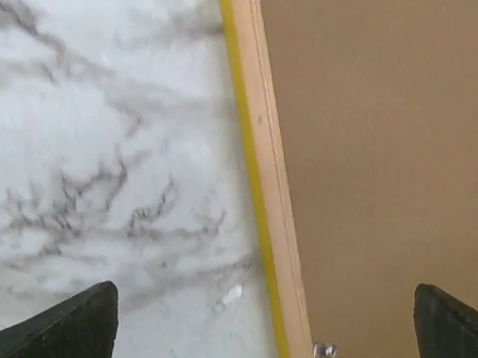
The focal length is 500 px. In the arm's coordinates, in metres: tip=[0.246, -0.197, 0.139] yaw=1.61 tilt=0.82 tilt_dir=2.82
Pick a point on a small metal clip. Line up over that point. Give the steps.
Small metal clip: pixel (324, 352)
Going straight down, the gripper lands at: (193, 241)
Gap right in the picture: about 0.073 m
Gap up in the picture: about -0.069 m
Picture right, in the arm's axes = (cos(yaw), sin(yaw)) = (cos(1.61), sin(1.61)) = (-0.039, 0.999)
Picture up, in the arm's axes = (-sin(yaw), cos(yaw)) = (-0.999, -0.039)
Move = gap right * picture right + gap up * picture up = 0.073 * (-0.039, 0.999) + (-0.069) * (-0.999, -0.039) = (0.066, 0.076) m
Goal = tip + move = (0.246, -0.197) + (0.066, 0.076) = (0.312, -0.121) m
Length of the move = sqrt(0.066^2 + 0.076^2) = 0.101 m
Lined up before moving (within 0.02 m)? 0.101 >= 0.02, so no
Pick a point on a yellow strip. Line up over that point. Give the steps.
Yellow strip: pixel (231, 37)
Going straight down, the gripper lands at: (193, 241)
Gap right in the picture: about 0.020 m
Gap up in the picture: about 0.105 m
Picture right, in the arm's axes = (cos(yaw), sin(yaw)) = (cos(1.61), sin(1.61)) = (-0.039, 0.999)
Picture up, in the arm's axes = (-sin(yaw), cos(yaw)) = (-0.999, -0.039)
Move = gap right * picture right + gap up * picture up = 0.020 * (-0.039, 0.999) + 0.105 * (-0.999, -0.039) = (-0.106, 0.016) m
Goal = tip + move = (0.246, -0.197) + (-0.106, 0.016) = (0.140, -0.181) m
Length of the move = sqrt((-0.106)^2 + 0.016^2) = 0.107 m
Lined up before moving (within 0.02 m)? 0.107 >= 0.02, so no
